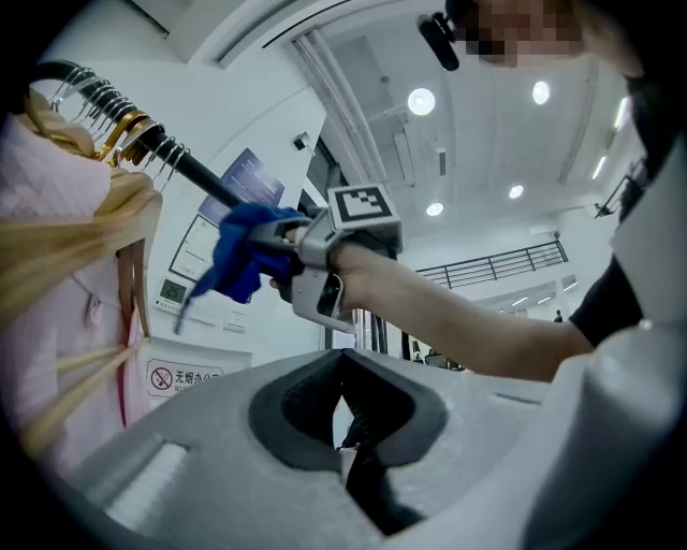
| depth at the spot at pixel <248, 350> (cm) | 50.1 |
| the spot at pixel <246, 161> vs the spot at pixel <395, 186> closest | spot at pixel <246, 161> |
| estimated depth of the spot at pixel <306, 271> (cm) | 16.0 |
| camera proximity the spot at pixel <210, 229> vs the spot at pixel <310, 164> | spot at pixel <210, 229> |
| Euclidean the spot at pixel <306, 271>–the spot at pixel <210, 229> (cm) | 52.2 |
